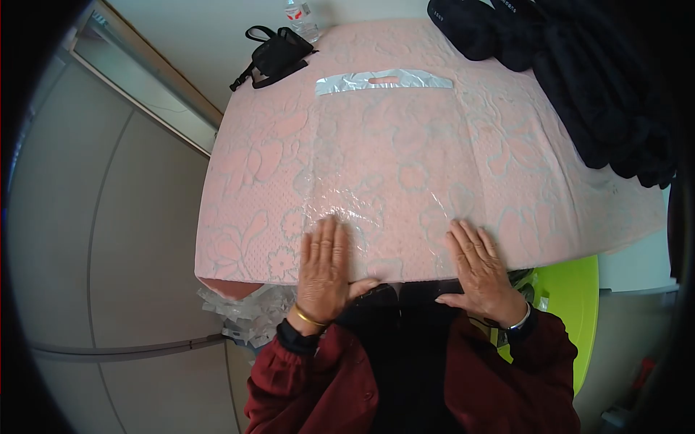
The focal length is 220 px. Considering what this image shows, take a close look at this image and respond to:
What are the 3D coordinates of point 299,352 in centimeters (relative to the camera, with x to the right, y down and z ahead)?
(-7.1, 19.2, 29.5)

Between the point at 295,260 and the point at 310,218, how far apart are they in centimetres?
7.5

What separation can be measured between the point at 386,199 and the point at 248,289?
1.567 feet

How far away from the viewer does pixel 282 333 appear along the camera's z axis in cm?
30.6

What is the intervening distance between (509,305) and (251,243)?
0.451 meters

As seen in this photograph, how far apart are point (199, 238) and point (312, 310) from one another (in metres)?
0.323

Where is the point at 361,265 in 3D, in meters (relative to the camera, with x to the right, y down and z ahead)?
(0.024, 0.059, 0.343)

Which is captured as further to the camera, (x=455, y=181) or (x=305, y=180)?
(x=305, y=180)

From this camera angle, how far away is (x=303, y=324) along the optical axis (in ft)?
0.992

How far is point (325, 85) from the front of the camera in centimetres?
42.9

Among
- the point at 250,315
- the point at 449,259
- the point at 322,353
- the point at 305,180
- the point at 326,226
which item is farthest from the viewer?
the point at 250,315

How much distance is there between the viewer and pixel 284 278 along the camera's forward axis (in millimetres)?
366

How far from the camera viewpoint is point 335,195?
0.377 metres

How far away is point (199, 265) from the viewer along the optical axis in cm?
41.0

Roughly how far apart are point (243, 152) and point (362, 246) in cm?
34.5

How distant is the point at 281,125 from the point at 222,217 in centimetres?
23.9

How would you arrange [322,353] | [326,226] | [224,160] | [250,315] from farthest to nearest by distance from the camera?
1. [250,315]
2. [322,353]
3. [224,160]
4. [326,226]

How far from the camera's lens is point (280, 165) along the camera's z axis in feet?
1.369

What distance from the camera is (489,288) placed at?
10.46 inches

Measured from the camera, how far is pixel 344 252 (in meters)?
0.340

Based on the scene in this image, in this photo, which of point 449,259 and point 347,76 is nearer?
point 449,259

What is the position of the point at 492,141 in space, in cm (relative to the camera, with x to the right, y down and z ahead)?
(28.2, -16.7, 33.8)

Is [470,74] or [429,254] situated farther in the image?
[470,74]
